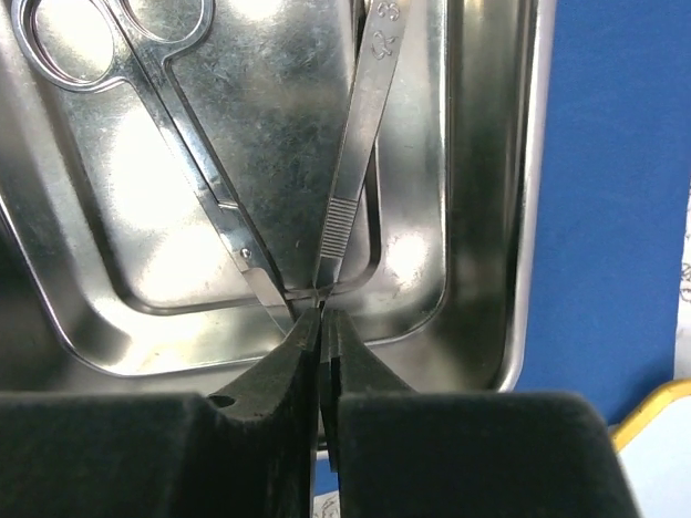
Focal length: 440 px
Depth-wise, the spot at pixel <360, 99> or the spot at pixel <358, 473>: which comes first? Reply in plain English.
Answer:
That would be the spot at pixel <358, 473>.
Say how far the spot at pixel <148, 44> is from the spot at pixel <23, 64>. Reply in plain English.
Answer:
I get 3.5 centimetres.
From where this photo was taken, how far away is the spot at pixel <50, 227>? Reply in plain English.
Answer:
Its depth is about 14.0 centimetres.
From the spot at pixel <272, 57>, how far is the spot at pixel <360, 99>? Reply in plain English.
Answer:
approx 2.8 centimetres
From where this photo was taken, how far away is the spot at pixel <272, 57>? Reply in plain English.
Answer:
It's about 12.5 centimetres away.
